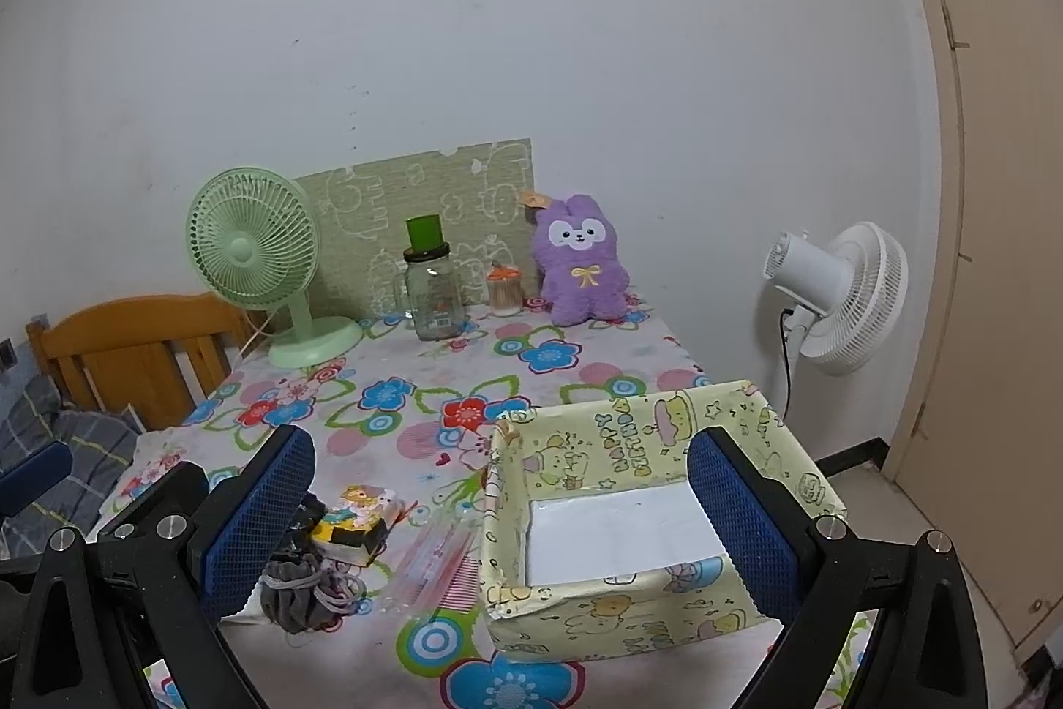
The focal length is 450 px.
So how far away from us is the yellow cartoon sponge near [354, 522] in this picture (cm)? 32 cm
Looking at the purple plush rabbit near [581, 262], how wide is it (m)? 0.13 m
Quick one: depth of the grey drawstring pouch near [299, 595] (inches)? 9 in
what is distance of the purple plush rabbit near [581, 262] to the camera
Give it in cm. 67 cm
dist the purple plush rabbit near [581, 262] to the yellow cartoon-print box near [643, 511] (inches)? 17 in
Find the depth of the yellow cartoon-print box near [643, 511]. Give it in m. 0.31 m
